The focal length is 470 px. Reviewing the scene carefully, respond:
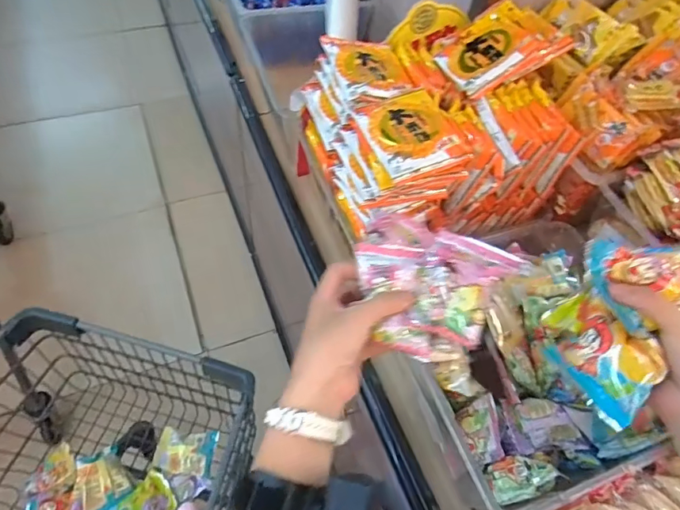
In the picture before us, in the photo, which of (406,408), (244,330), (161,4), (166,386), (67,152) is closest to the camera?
(406,408)

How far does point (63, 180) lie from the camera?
1.718 metres

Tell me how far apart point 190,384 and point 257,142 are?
465 mm

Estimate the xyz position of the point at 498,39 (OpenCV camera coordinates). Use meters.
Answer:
(0.206, -0.280, 0.609)

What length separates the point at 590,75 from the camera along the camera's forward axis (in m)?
0.635

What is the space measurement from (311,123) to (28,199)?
1380 millimetres

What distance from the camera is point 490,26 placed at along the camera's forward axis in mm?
631

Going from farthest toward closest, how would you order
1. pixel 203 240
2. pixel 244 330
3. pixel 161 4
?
pixel 161 4 > pixel 203 240 > pixel 244 330

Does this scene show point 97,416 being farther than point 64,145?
No

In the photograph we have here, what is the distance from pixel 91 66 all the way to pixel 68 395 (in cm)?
181.6

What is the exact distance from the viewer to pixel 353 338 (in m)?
0.354

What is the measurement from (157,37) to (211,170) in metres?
0.903

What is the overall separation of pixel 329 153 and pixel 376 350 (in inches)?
14.28

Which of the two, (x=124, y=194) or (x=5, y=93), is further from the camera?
(x=5, y=93)

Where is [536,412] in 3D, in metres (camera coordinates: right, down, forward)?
(0.243, 0.196, 0.583)

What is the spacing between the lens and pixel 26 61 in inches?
84.69

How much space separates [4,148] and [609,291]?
2122 millimetres

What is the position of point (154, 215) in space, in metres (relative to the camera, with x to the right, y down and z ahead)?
(-0.685, -0.148, 1.738)

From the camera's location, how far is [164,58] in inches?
83.45

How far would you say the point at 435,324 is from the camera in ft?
1.189

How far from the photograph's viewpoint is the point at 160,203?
1.746 metres

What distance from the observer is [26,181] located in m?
1.675

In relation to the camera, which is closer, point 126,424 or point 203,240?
point 126,424
